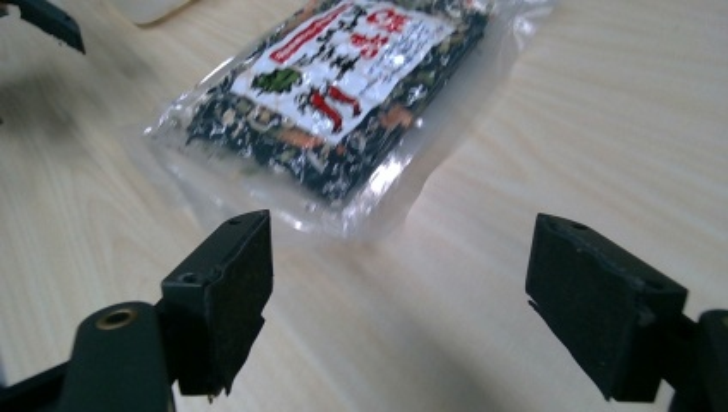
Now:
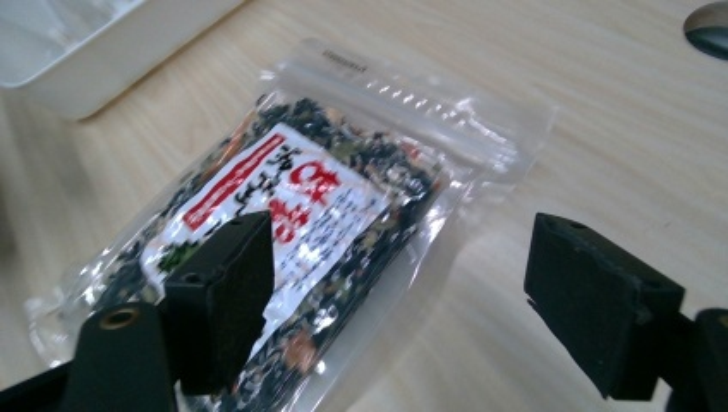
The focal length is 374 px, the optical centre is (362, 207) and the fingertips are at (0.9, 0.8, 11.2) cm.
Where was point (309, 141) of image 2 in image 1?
[377, 2]
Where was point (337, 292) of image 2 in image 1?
[423, 80]
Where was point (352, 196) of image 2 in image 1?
[423, 25]
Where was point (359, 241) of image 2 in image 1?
[436, 48]
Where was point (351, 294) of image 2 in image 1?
[435, 79]
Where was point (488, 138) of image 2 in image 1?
out of view
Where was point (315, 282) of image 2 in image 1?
[402, 76]
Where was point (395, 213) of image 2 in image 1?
[461, 32]
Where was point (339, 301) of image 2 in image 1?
[426, 84]
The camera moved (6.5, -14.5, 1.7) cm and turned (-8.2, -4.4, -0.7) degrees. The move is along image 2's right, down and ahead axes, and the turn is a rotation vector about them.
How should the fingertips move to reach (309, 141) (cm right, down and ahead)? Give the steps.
Same point in image 1: (377, 2)
Lens distortion: small
Corrected for the turn = (377, 2) rotated by (8.2, 4.4, 0.7) degrees = (412, -75)
Parallax in y = -75 - 141 = -216 px
Pixels from centre = -75 - 207 = -282 px
Depth = (focal length · move down - pixels from centre · move ahead) / parallax = (374 · (-14.5) - (-282) · 1.7) / (-216) = (-5423 - (-479.4)) / (-216) = -4943.6 / (-216) = 22.9 cm
Right of the camera = (x - centre x) · depth / focal length = (309 - 362) · 22.9 / 374 = -3.2 cm
Down from the camera = (y - centre y) · depth / focal length = (141 - 207) · 22.9 / 374 = -4.0 cm
Offset = (right, down, depth) - fingertips = (-3.2, -4.0, 22.9) - (0.9, 0.8, 11.2) = (-4.1, -4.8, 11.7) cm
Is that point where the fingertips would close? no
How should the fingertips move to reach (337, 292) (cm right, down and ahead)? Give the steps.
Same point in image 1: (423, 80)
Lens distortion: small
Corrected for the turn = (423, 80) rotated by (8.2, 4.4, 0.7) degrees = (460, 15)
Parallax in y = 15 - 292 = -277 px
Pixels from centre = 15 - 207 = -192 px
Depth = (focal length · move down - pixels from centre · move ahead) / parallax = (374 · (-14.5) - (-192) · 1.7) / (-277) = (-5423 - (-326.4)) / (-277) = -5096.6 / (-277) = 18.4 cm
Right of the camera = (x - centre x) · depth / focal length = (337 - 362) · 18.4 / 374 = -1.2 cm
Down from the camera = (y - centre y) · depth / focal length = (292 - 207) · 18.4 / 374 = 4.2 cm
Offset = (right, down, depth) - fingertips = (-1.2, 4.2, 18.4) - (0.9, 0.8, 11.2) = (-2.1, 3.4, 7.2) cm
Is that point where the fingertips would close? no
